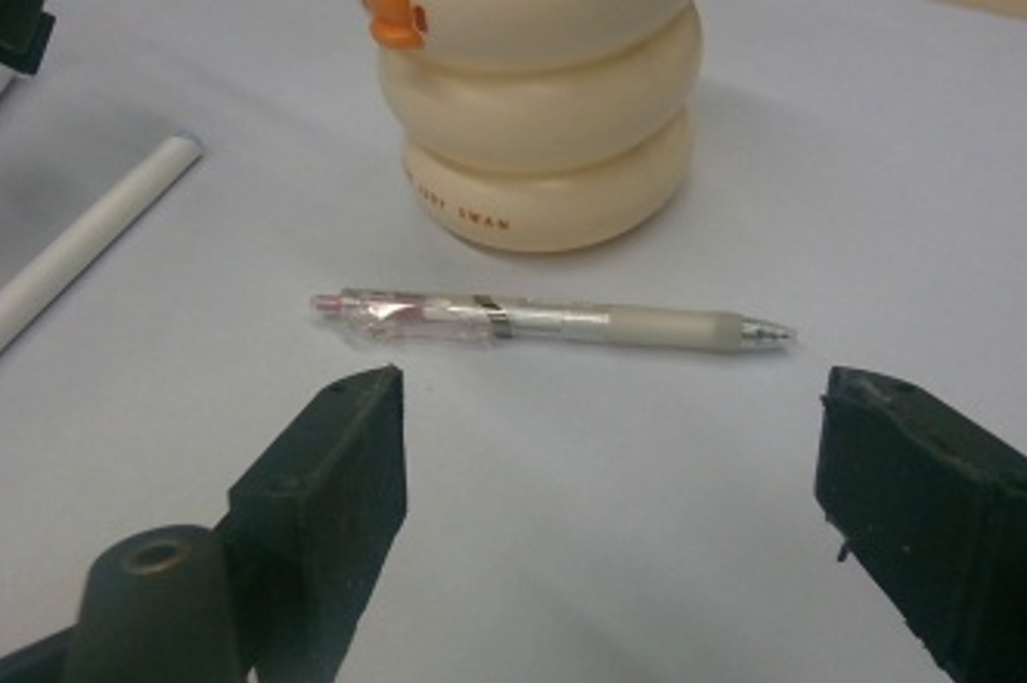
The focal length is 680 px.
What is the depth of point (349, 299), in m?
0.209
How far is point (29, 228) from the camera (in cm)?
25.9
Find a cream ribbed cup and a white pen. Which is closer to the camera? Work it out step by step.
Cream ribbed cup: at (547, 125), depth ≈ 18.1 cm
White pen: at (41, 277), depth ≈ 23.1 cm
Depths: 18.1 < 23.1
Closer: cream ribbed cup
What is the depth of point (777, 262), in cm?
21.6
